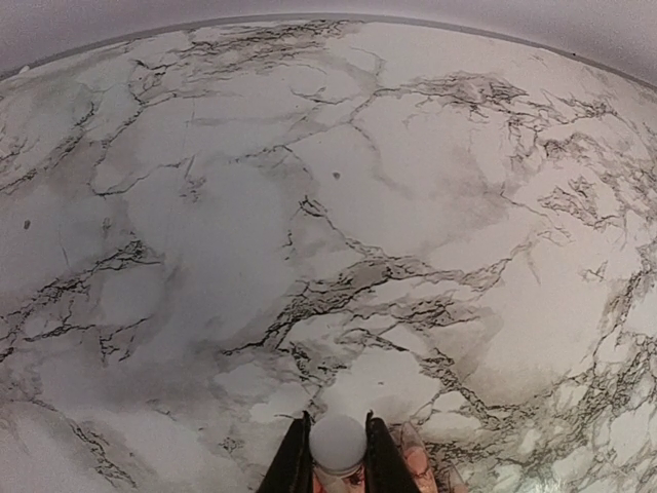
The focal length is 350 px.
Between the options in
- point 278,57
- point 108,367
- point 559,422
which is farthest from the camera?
point 278,57

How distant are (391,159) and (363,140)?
0.062ft

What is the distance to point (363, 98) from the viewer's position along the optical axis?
19.5 cm

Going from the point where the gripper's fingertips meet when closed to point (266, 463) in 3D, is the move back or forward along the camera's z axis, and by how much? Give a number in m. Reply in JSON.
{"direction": "forward", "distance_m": 0.041}

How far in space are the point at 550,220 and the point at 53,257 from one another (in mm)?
293

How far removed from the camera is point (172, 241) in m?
0.154

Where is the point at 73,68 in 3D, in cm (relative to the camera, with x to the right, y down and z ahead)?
(-18.4, -13.0, 17.2)

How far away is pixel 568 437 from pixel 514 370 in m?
0.065

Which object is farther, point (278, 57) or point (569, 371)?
point (278, 57)

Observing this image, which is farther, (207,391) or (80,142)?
(80,142)

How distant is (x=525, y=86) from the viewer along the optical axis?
0.753ft

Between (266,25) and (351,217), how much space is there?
155 mm

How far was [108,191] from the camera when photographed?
155 mm

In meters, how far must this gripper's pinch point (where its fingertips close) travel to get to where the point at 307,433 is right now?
0.016

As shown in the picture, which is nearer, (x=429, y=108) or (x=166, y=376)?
(x=166, y=376)

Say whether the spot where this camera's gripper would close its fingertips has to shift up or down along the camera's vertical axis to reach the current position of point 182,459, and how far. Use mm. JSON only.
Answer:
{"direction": "down", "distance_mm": 40}

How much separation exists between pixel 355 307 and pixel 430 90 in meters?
0.151

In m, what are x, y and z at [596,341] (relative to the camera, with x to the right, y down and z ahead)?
(0.172, 0.058, 0.178)

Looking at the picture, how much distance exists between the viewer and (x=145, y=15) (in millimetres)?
194

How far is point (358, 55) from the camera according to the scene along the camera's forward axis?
0.206 meters

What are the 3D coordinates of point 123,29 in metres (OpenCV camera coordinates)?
(-0.161, -0.170, 0.192)

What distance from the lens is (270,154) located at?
0.175 meters

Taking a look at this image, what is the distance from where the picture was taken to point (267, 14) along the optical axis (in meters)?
0.215

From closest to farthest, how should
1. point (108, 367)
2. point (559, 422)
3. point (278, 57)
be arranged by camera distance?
point (108, 367), point (559, 422), point (278, 57)

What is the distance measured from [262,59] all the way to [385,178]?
111mm

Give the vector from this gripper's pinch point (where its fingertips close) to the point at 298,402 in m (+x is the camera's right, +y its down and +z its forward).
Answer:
(-0.017, 0.013, 0.051)

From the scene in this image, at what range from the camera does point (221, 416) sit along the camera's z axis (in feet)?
0.449
